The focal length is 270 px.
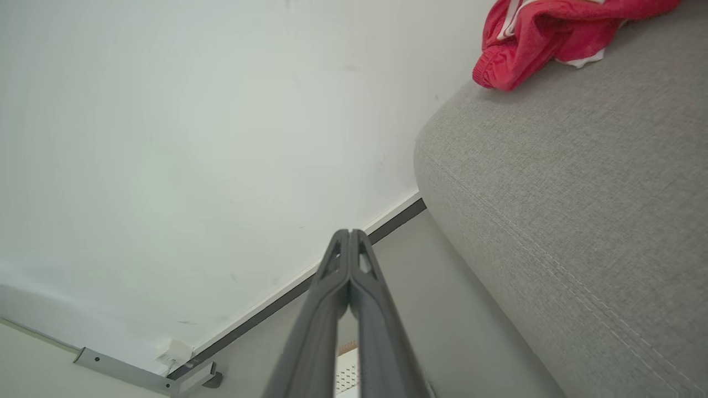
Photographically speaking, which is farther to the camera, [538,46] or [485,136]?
[485,136]

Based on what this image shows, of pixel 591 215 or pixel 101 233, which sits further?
pixel 101 233

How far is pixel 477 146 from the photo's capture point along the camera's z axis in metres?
0.294

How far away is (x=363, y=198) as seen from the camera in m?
0.756

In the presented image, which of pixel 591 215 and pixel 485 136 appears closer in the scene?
pixel 591 215

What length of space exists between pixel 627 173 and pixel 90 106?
831mm

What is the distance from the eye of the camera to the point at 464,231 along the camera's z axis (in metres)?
0.304

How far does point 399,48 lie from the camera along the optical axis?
56.6cm

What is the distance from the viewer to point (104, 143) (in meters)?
0.572

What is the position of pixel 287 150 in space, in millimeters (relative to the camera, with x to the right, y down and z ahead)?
(-158, -167, 648)

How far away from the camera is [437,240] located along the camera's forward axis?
2.304ft

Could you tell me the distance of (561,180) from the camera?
203 millimetres

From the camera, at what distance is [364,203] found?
764mm

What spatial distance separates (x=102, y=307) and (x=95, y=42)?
0.765m

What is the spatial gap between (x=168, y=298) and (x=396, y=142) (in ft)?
2.740

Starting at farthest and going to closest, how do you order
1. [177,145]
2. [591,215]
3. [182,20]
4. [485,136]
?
[177,145] > [182,20] > [485,136] > [591,215]

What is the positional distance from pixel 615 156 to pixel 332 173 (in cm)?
57.6

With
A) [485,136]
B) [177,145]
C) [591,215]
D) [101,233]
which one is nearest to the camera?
[591,215]

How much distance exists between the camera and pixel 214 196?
68.1cm

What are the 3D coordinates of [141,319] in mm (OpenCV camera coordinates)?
(-704, 330, 871)

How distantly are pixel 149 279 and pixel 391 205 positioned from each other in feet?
2.461

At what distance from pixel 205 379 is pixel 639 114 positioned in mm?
1089

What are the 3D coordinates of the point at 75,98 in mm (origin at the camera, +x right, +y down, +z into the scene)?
(-564, -246, 515)
